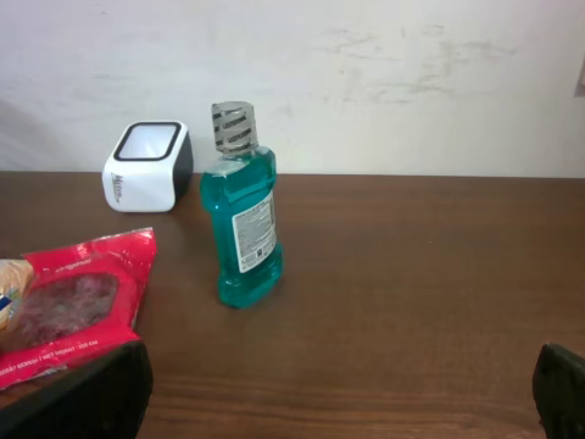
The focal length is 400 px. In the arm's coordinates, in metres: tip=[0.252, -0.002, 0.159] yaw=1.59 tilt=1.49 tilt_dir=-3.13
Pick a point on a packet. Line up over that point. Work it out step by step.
Packet: pixel (73, 318)
Going straight down, the gripper lands: below the image
Gap right in the image ≈ -0.208 m
Gap up in the image ≈ 0.161 m
Image right, in the arm's axes = (cos(yaw), sin(yaw)) = (cos(1.59), sin(1.59)) = (-0.019, 1.000)
Image up, in the arm's axes = (-sin(yaw), cos(yaw)) = (-1.000, -0.019)
Move = gap right × image right + gap up × image up = -0.208 × (-0.019, 1.000) + 0.161 × (-1.000, -0.019) = (-0.157, -0.211) m
Goal = tip + move = (0.252, -0.002) + (-0.157, -0.211) = (0.095, -0.213) m
Length of the move = √((-0.157)² + (-0.211)²) = 0.263 m
Already lined up (within 0.02 m)? 0.263 ≥ 0.02, so no
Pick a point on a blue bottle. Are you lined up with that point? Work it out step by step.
Blue bottle: pixel (239, 181)
Going straight down, the gripper lands: below the image
Gap right in the image ≈ -0.078 m
Gap up in the image ≈ 0.211 m
Image right, in the arm's axes = (cos(yaw), sin(yaw)) = (cos(1.59), sin(1.59)) = (-0.019, 1.000)
Image up, in the arm's axes = (-sin(yaw), cos(yaw)) = (-1.000, -0.019)
Move = gap right × image right + gap up × image up = -0.078 × (-0.019, 1.000) + 0.211 × (-1.000, -0.019) = (-0.210, -0.082) m
Goal = tip + move = (0.252, -0.002) + (-0.210, -0.082) = (0.042, -0.084) m
Length of the move = √((-0.210)² + (-0.082)²) = 0.225 m
Lined up (within 0.02 m)? 0.225 ≥ 0.02, so no
